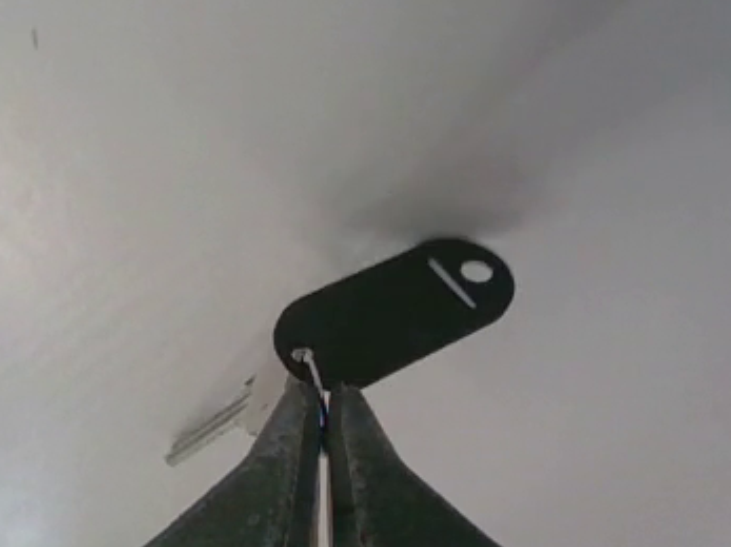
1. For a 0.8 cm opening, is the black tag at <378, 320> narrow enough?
No.
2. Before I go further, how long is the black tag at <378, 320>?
It's 4.9 cm long.
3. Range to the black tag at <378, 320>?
About 17.3 cm from the camera.
